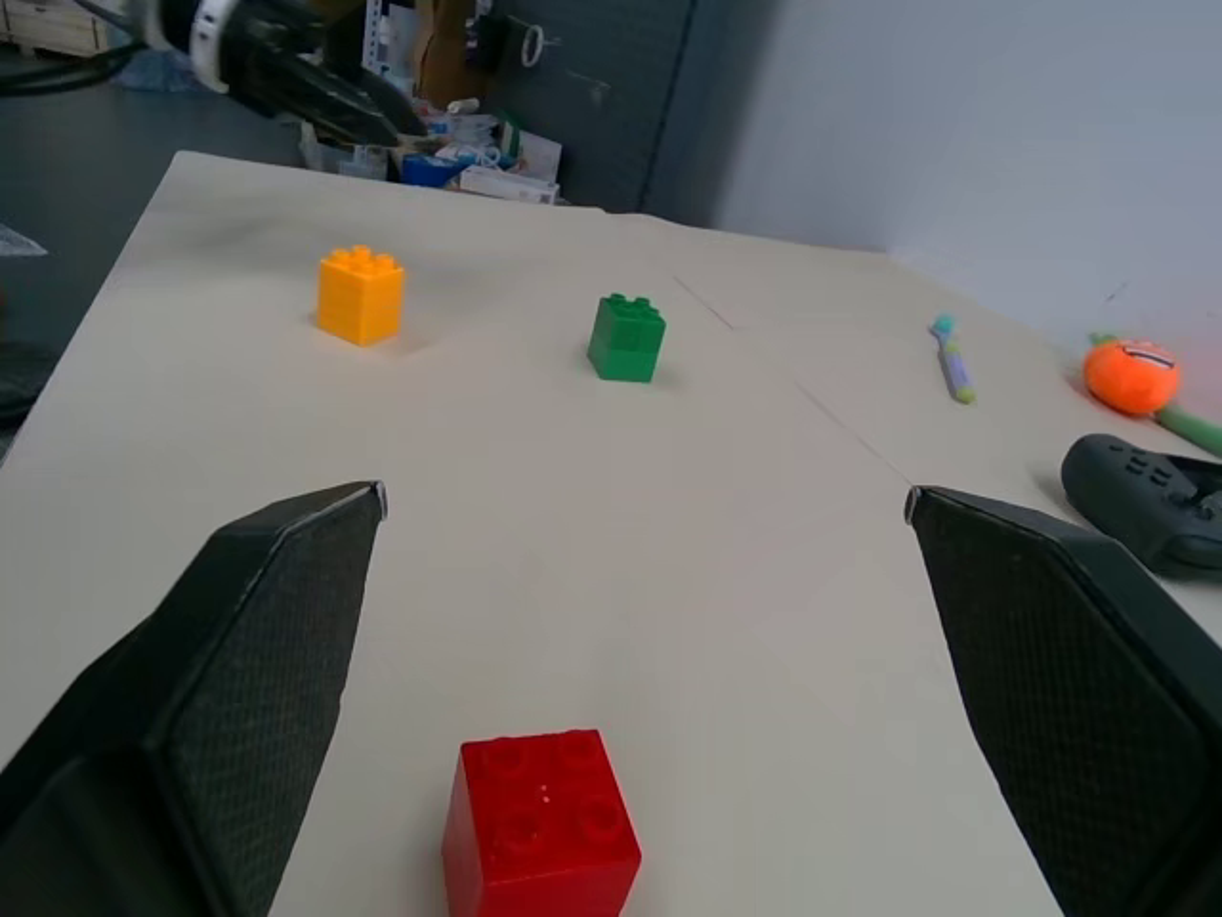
- Let me know whether the green cube exceeds 8.5cm in width.
- no
